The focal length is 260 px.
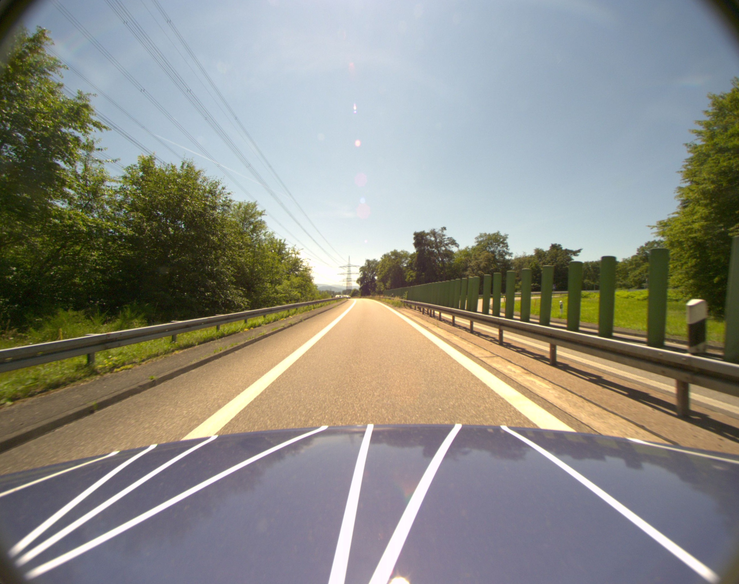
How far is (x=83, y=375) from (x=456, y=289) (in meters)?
10.5

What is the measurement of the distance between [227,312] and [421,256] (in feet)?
163

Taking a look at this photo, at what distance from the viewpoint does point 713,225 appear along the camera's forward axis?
14816 mm

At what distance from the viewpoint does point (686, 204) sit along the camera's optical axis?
18070 mm

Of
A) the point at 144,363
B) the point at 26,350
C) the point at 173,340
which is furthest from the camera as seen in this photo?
the point at 26,350

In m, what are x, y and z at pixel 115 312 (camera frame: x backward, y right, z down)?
(-12.81, -12.62, 0.85)

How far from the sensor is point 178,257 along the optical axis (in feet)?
49.3

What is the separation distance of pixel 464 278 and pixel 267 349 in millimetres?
57971

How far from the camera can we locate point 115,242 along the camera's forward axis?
1275 cm

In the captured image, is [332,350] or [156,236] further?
[156,236]

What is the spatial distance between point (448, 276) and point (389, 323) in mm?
56359

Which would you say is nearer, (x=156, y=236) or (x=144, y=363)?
(x=144, y=363)

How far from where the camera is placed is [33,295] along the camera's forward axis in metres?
10.2

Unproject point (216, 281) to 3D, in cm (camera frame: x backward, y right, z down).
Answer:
(-1636, -975, -87)

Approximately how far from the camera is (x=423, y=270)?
213 feet

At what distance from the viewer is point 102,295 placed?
41.7ft

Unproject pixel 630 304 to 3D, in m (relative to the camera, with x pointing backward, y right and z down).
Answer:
(-27.69, 27.66, 0.97)

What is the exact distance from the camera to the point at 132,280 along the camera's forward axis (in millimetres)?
13103

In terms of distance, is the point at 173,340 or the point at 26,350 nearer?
the point at 173,340

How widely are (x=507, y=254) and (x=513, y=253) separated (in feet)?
6.01

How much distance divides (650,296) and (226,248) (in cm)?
1689

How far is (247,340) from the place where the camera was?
874 cm

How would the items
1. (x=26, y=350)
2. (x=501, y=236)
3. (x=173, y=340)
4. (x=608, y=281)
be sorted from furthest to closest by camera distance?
1. (x=501, y=236)
2. (x=26, y=350)
3. (x=173, y=340)
4. (x=608, y=281)
